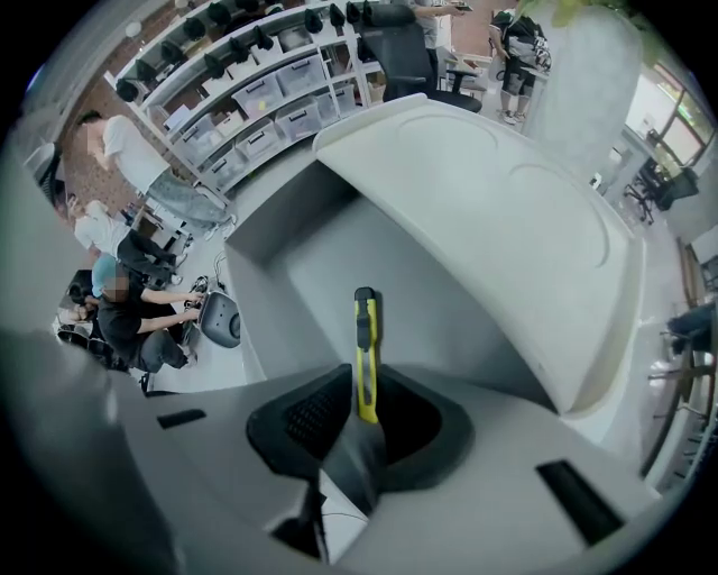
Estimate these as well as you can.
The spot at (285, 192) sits 0.136 m from the camera.
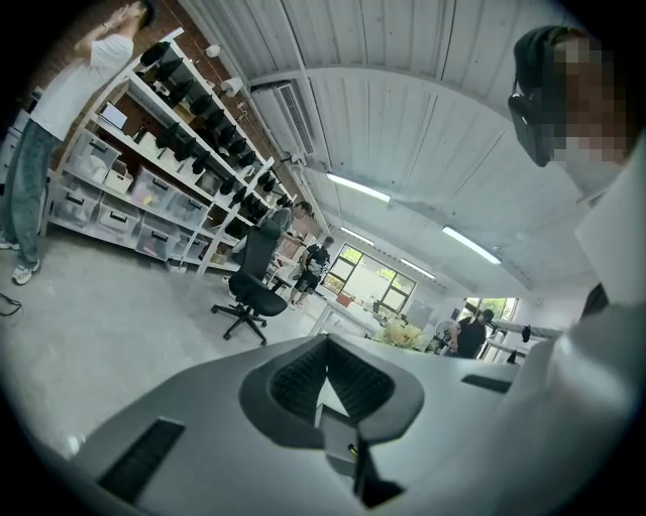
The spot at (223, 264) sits 2.180 m from the camera.
